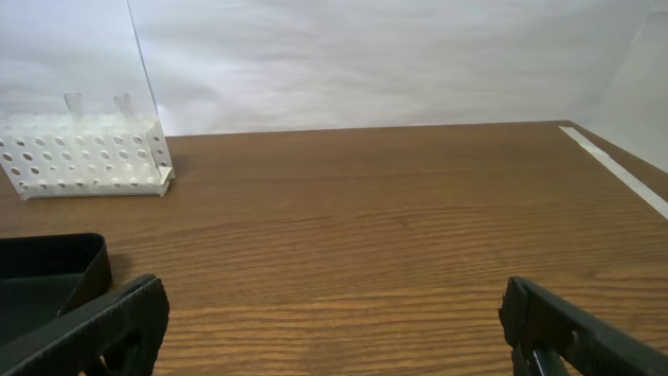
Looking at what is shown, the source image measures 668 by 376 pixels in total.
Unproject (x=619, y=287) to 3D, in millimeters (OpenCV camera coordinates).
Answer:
(271, 95, 323)

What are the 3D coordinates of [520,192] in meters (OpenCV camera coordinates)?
(0.250, 0.006, 0.462)

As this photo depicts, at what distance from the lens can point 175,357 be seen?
0.857ft

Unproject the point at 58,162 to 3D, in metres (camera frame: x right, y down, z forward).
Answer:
(-0.330, -0.030, 0.412)

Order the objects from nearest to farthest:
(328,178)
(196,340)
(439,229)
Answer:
(196,340), (439,229), (328,178)

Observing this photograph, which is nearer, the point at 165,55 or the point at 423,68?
the point at 165,55

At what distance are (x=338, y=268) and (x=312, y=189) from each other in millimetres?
148

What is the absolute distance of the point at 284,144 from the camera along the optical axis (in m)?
0.575

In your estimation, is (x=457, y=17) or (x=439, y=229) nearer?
(x=439, y=229)

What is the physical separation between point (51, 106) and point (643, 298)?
0.809m

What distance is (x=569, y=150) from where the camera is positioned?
1.876 feet

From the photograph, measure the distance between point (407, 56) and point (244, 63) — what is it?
0.876 feet

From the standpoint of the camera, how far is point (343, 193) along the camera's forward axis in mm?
457

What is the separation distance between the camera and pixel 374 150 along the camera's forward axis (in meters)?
0.559

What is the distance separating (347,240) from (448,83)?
15.13 inches

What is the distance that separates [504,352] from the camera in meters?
0.267

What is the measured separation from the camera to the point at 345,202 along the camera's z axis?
1.438 ft

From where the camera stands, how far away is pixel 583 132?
0.639 meters

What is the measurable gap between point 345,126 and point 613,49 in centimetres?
49.3

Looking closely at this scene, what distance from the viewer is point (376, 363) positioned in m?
0.259

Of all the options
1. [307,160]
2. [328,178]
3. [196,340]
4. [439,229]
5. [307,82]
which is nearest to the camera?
[196,340]

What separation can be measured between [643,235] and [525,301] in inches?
17.00

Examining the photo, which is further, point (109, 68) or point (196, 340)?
point (109, 68)
